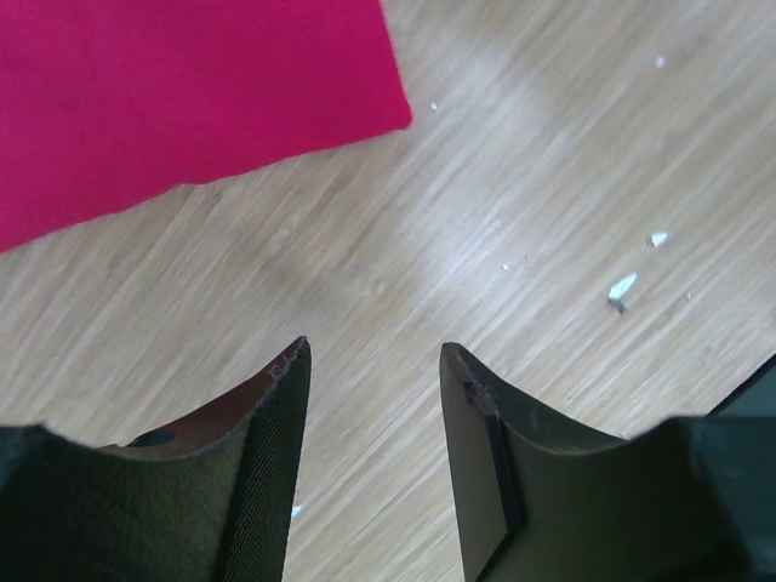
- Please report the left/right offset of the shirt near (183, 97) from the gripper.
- left 79 millimeters
